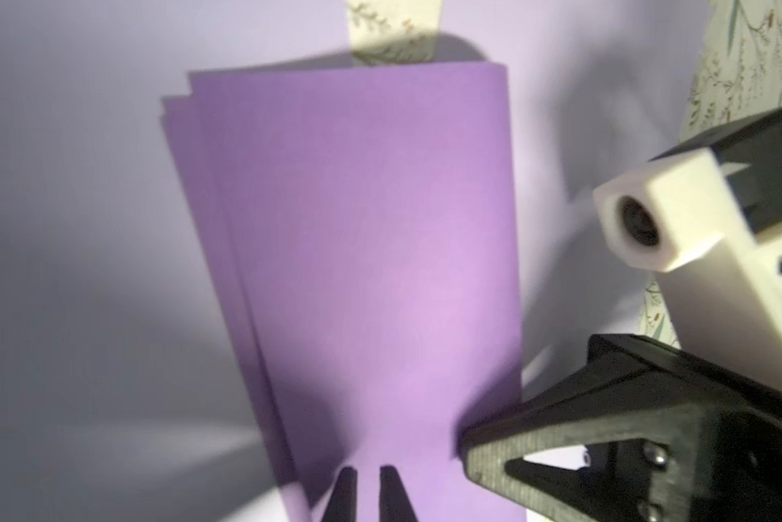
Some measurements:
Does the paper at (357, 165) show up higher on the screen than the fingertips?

Yes.

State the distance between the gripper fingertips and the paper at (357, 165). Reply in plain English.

Distance from the fingertips to the paper at (357, 165): 8.2 cm.

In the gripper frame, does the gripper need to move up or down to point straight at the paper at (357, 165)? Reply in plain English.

Shift up.

